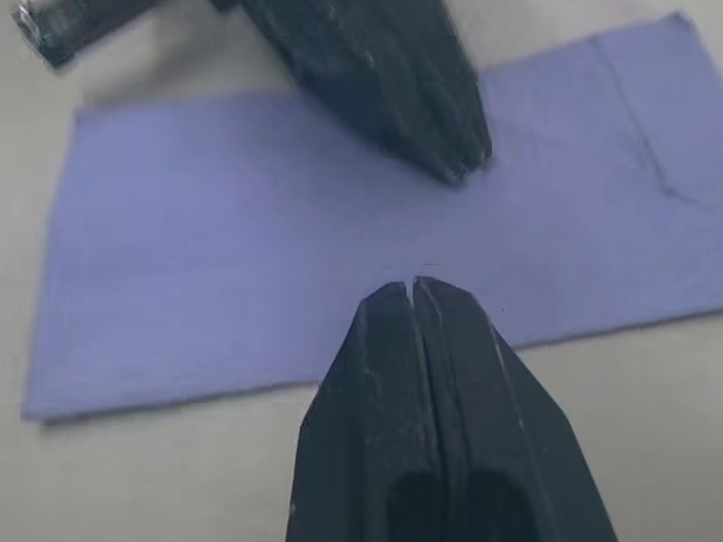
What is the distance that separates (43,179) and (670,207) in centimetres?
14.9

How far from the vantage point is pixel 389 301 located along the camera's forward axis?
8.1cm

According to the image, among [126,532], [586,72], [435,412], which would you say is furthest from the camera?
[586,72]

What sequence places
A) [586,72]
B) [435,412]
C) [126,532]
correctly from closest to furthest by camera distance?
[435,412] → [126,532] → [586,72]

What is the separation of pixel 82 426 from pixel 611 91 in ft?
0.472

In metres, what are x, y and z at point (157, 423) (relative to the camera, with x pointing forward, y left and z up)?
(0.105, 0.038, -0.028)

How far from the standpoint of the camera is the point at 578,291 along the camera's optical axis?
0.112m

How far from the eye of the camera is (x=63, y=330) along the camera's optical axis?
0.382 feet

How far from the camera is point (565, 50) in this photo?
5.93 inches

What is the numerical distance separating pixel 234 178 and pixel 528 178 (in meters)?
0.068

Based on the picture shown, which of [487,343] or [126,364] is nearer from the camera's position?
[487,343]

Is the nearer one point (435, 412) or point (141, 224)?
point (435, 412)

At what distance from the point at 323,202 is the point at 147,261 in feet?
0.133

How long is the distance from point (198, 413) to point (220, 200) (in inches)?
1.92

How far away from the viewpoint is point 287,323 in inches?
4.37

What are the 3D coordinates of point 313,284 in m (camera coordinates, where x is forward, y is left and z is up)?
(0.115, 0.010, -0.003)

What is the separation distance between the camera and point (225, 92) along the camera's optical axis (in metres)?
0.149

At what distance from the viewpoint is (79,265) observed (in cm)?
12.4

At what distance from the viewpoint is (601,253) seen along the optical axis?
0.381 ft

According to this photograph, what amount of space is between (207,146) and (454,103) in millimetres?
62

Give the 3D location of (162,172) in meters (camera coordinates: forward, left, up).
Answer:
(0.136, 0.048, 0.024)

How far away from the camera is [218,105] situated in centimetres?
14.6

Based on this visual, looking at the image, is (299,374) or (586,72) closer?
(299,374)
